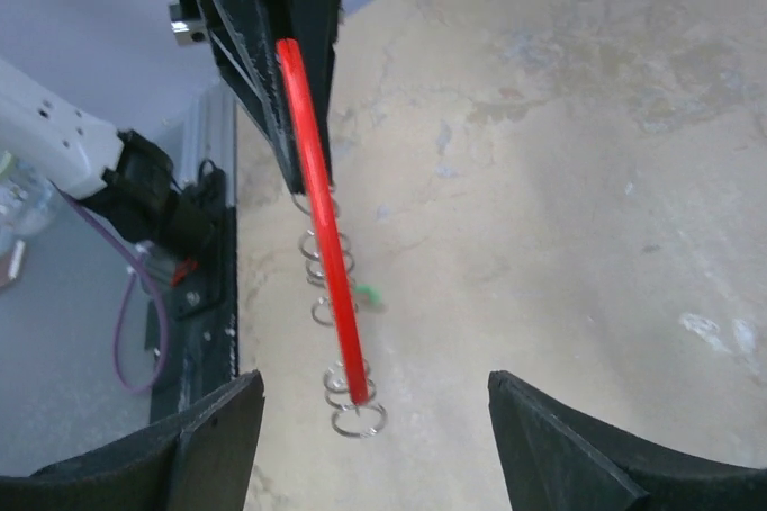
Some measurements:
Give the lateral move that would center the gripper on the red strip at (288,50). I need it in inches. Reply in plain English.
Centering the tool tip on the red strip at (288,50) calls for a sideways translation of 1.1 inches to the left.
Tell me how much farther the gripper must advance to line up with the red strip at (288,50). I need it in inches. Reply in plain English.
Along the gripper's pointing direction, the red strip at (288,50) lies ahead of the fingertips by 3.4 inches.
